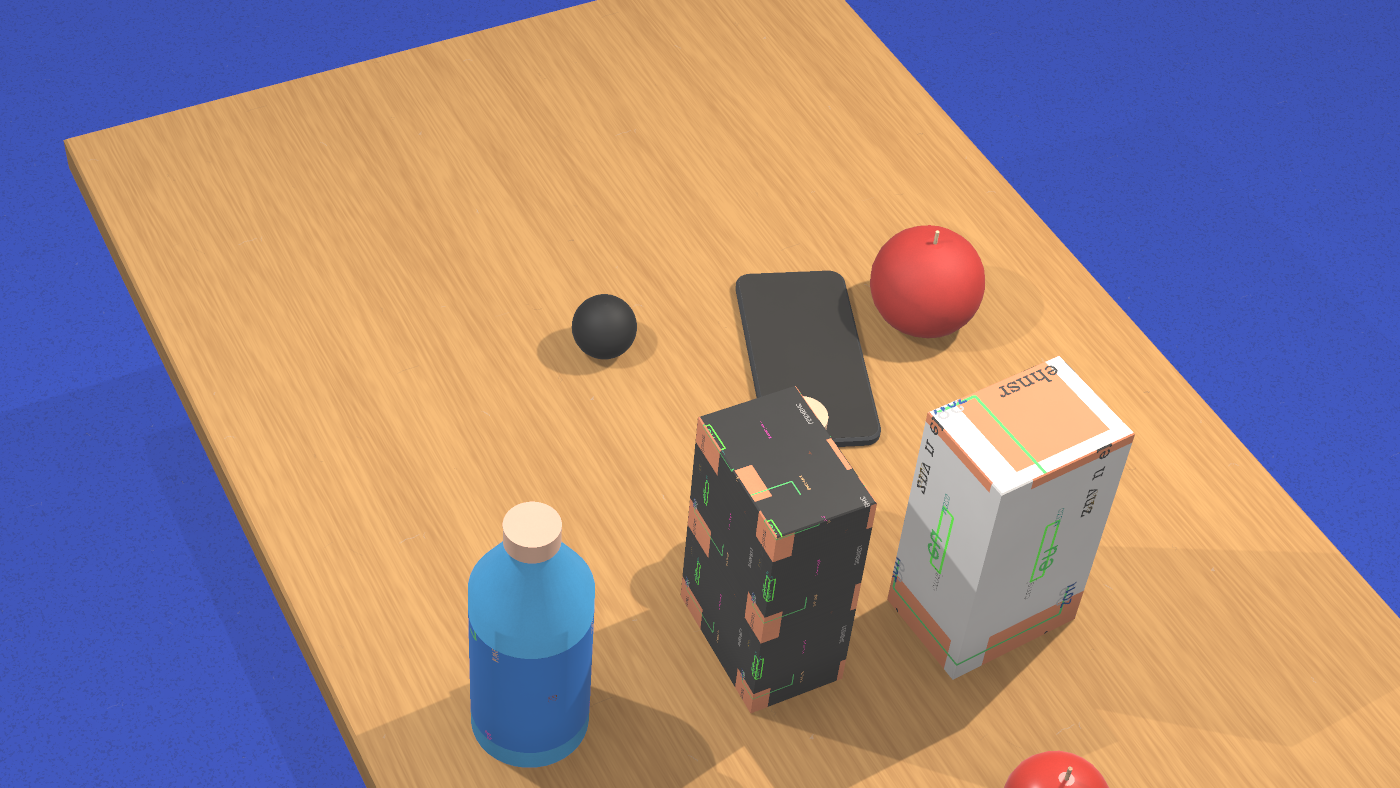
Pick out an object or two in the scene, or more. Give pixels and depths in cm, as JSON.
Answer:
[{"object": "bottle", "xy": [530, 642], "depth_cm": 108.7}, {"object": "phone", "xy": [809, 347], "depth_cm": 139.9}]

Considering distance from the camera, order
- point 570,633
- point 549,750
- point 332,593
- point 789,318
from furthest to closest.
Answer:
point 789,318 > point 332,593 > point 549,750 > point 570,633

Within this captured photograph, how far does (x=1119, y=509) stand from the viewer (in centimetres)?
133.1

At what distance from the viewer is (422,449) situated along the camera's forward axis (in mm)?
1327

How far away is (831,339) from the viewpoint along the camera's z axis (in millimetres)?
1405

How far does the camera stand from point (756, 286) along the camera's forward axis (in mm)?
1435

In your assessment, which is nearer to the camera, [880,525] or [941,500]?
[941,500]

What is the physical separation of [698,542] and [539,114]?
471 millimetres

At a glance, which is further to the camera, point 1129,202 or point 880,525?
point 1129,202

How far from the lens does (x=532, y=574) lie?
42.33 inches

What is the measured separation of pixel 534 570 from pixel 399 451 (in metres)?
0.276

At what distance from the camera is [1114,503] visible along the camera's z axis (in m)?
1.334

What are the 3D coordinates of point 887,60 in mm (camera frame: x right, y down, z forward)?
(145, -257, 1626)

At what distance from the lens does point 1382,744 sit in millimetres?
1222

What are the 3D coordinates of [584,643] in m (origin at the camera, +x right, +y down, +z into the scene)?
(-0.061, 0.132, 1.116)

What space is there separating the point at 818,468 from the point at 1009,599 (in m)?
0.157

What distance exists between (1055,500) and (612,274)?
1.362ft

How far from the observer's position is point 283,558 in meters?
1.261
